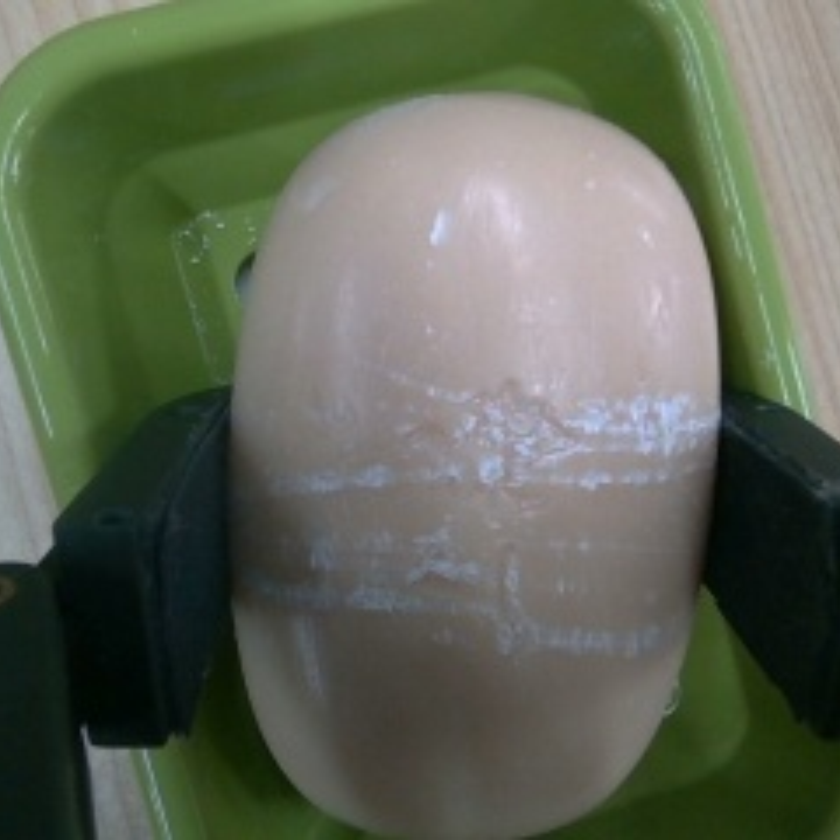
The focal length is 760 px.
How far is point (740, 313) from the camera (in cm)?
8.9
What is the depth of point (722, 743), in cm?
11.4
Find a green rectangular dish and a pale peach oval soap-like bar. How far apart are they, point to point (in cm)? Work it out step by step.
Green rectangular dish: pixel (152, 124), depth ≈ 9.9 cm
Pale peach oval soap-like bar: pixel (477, 379), depth ≈ 7.6 cm
Difference across the image ≈ 5.4 cm
Depth difference = 9.9 - 7.6 = 2.3 cm
Straight-line distance = √(difference across the image² + depth difference²) = √(5.4² + 2.3²) = 5.9 cm
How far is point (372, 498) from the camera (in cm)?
7.8
